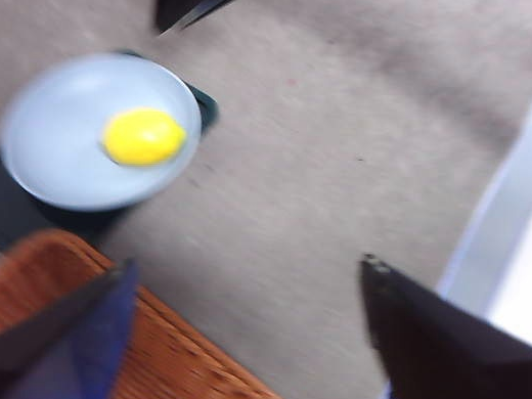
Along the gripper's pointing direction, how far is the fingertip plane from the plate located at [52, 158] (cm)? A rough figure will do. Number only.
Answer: 36
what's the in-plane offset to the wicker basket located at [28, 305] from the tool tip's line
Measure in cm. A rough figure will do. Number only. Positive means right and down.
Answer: -19, +17
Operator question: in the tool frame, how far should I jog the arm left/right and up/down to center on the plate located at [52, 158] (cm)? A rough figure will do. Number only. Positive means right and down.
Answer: -21, +8
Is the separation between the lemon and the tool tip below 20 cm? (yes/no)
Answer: no
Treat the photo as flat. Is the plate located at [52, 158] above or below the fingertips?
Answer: above
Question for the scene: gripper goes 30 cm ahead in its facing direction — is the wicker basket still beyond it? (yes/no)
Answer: no
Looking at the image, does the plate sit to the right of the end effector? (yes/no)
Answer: no
